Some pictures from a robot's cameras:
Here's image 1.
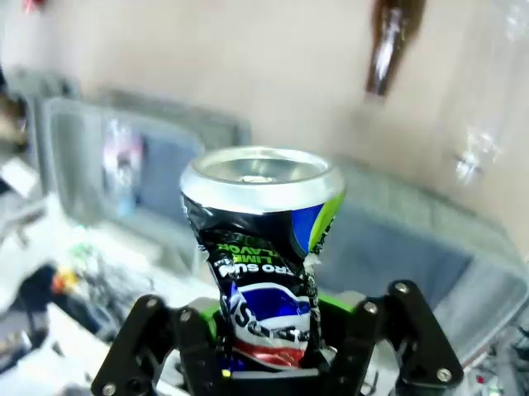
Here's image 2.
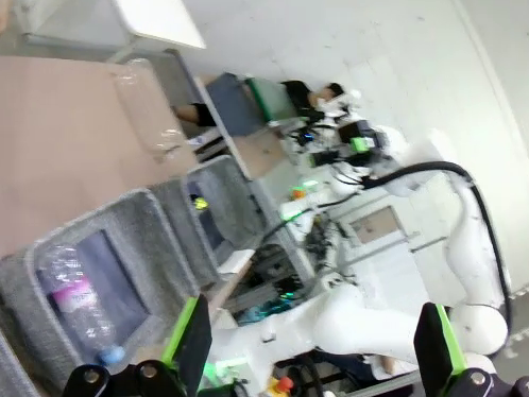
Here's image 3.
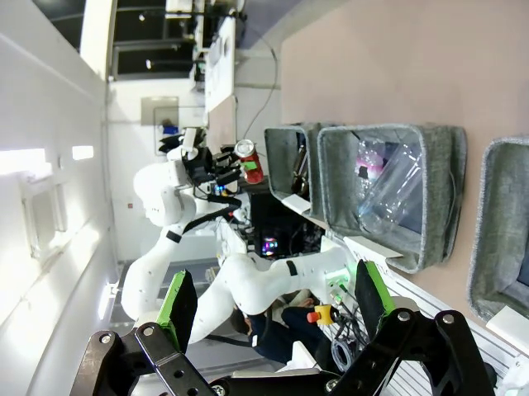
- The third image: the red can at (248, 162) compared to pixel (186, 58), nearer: The red can at (248, 162)
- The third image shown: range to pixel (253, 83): 2863 mm
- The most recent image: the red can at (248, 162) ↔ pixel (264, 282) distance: 357 mm
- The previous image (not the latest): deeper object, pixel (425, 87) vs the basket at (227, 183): Pixel (425, 87)
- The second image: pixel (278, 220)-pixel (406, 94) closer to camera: Pixel (278, 220)
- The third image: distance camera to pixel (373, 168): 555 mm
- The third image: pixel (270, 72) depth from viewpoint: 2879 mm
